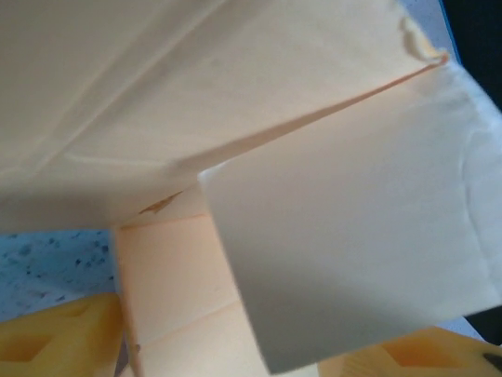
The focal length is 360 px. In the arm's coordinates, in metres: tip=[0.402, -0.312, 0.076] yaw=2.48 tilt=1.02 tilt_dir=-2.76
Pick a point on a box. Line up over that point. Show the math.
Box: at (351, 237)
Spot straight below the gripper: (216, 313)
Gap right in the picture ≈ -0.005 m, ignoring height (the point only appears right of the landing spot because of the viewpoint)
Gap up in the picture ≈ 0.013 m
Picture right, in the arm's axes = (cos(yaw), sin(yaw)) = (cos(2.48), sin(2.48)) = (-0.789, 0.614)
Picture up, in the arm's axes = (-sin(yaw), cos(yaw)) = (-0.614, -0.789)
Move = gap right × picture right + gap up × picture up = -0.005 × (-0.789, 0.614) + 0.013 × (-0.614, -0.789) = (-0.004, -0.013) m
New position = tip + move = (0.402, -0.312) + (-0.004, -0.013) = (0.398, -0.325) m
Distance to move = √((-0.004)² + (-0.013)²) = 0.014 m
Lined up already (within 0.02 m)? 0.014 < 0.02, so yes
